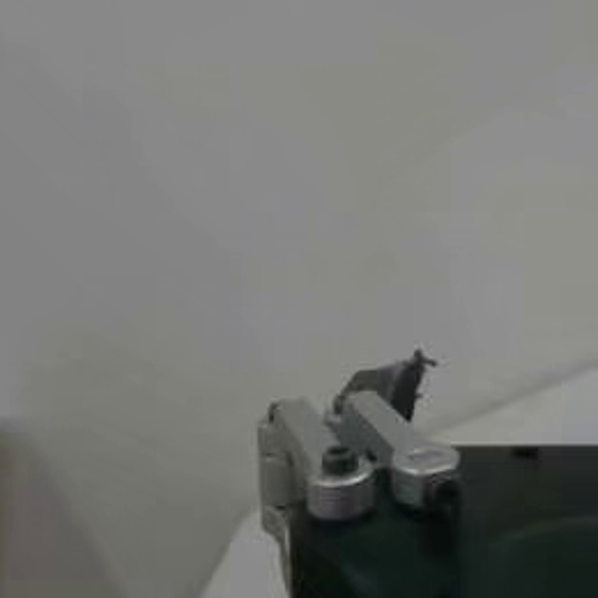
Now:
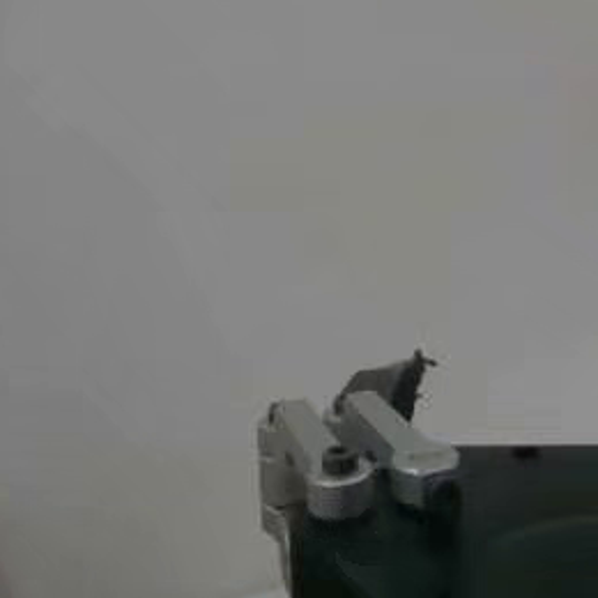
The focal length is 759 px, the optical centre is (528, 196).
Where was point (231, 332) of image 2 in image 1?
[253, 230]
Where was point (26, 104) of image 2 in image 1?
[11, 10]
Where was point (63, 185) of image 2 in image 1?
[61, 93]
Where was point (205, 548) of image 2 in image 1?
[253, 445]
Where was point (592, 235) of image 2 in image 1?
out of view
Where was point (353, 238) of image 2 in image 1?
[367, 123]
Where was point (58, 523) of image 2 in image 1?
[106, 432]
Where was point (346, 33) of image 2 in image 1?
out of view
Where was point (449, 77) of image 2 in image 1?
out of view
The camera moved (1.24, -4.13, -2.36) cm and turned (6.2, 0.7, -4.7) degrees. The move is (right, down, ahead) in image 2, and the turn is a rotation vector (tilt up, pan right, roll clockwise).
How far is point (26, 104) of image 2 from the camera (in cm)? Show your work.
Match in image 1: (11, 10)
Lens distortion: too large to triangulate
Estimated depth ≈ 65.1 cm
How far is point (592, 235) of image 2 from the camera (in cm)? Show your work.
Match in image 1: out of view, so can't triangulate
Estimated depth ≈ 68.8 cm
